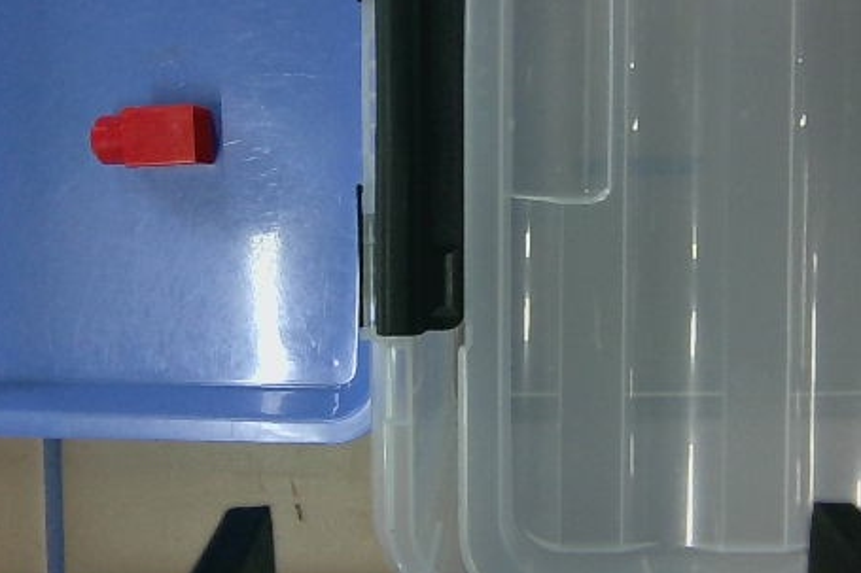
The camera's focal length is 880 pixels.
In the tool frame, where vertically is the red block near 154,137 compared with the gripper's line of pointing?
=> 59 millimeters up
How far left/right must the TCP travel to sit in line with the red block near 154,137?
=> 182 millimeters to the left
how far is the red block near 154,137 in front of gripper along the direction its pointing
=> 306 millimeters
